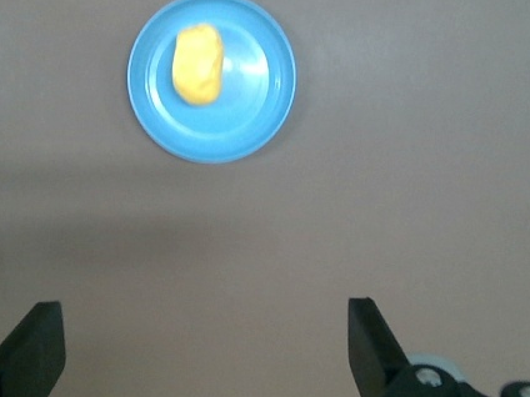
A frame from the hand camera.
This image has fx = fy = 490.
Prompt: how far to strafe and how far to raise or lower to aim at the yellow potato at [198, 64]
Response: Left by 3.1 cm, up by 9.1 cm.

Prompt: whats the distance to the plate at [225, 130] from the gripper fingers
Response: About 42.8 cm.

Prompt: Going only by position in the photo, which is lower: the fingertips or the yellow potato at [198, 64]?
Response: The fingertips.

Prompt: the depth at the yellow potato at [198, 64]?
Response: About 54.6 cm.

